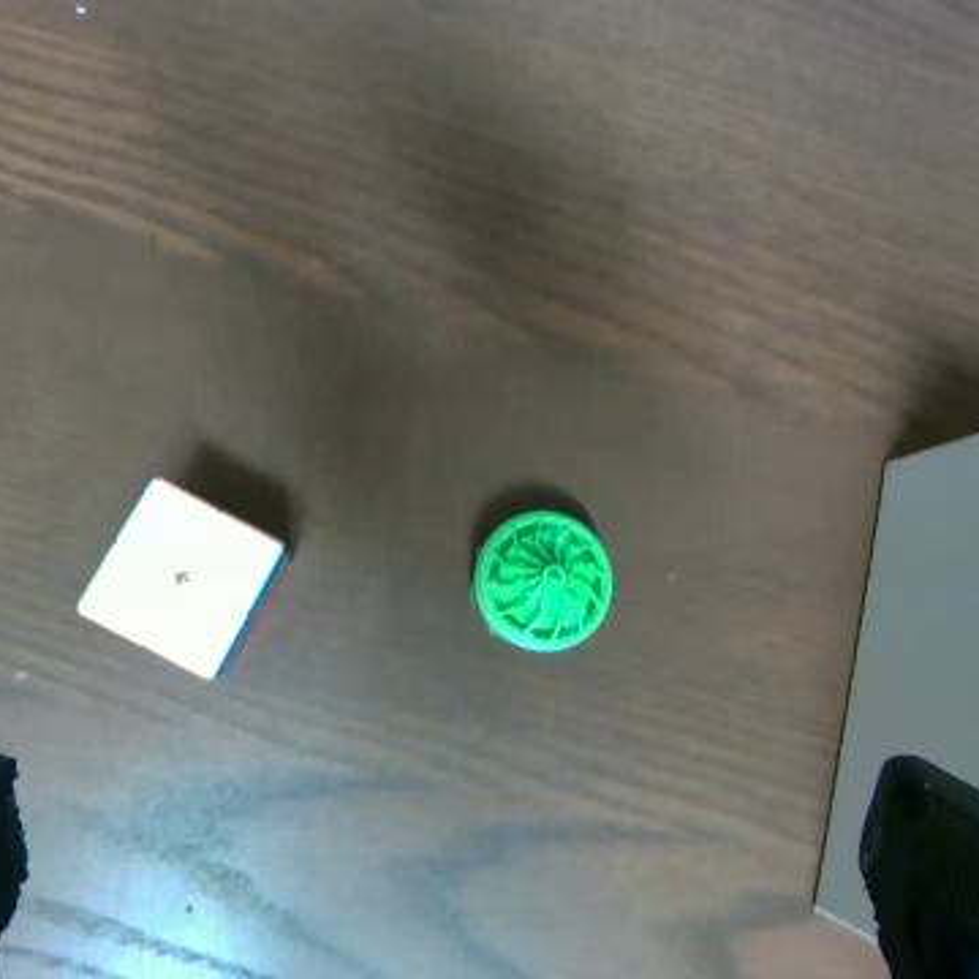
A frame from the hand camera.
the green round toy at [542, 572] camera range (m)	0.327
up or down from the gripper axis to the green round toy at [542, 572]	down
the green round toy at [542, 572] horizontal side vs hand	right
